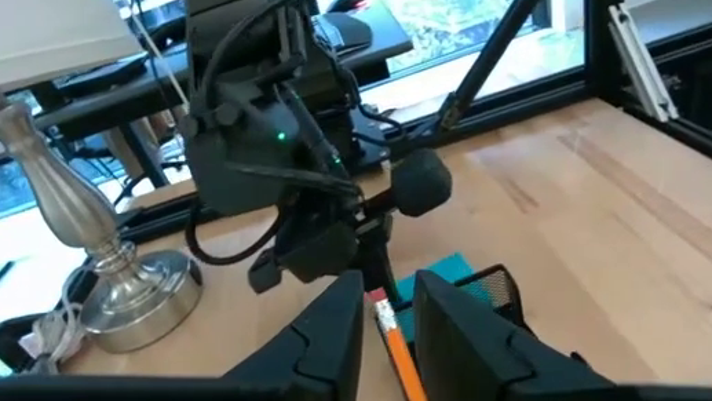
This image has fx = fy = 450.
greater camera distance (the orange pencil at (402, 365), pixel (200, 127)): Pixel (200, 127)
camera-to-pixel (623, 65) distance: 55.9 cm
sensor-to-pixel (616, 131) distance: 51.9 cm
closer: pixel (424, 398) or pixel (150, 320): Pixel (424, 398)
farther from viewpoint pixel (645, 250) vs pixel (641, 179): Pixel (641, 179)
